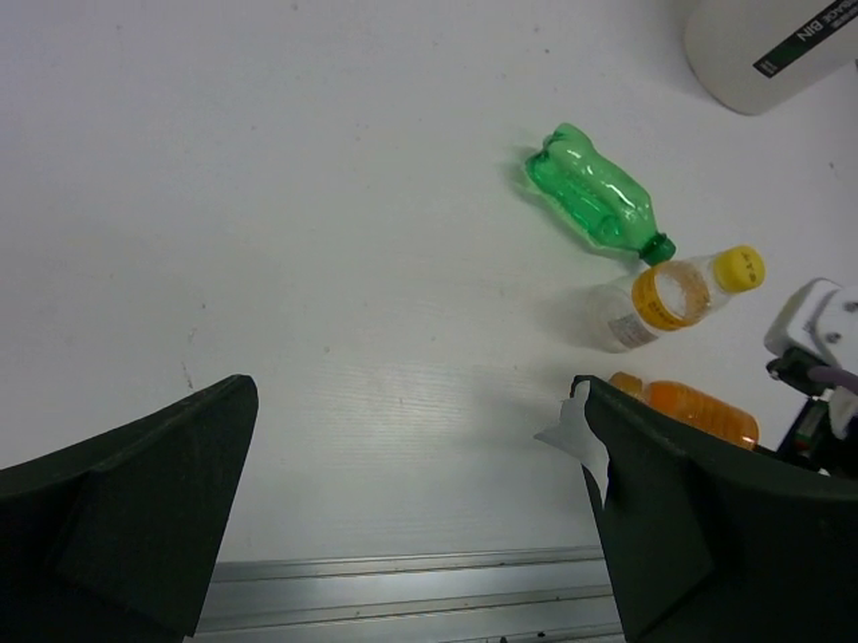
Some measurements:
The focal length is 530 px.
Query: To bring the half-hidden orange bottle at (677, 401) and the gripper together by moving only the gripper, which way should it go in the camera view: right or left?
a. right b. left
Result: a
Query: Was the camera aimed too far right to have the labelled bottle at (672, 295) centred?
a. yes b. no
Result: b
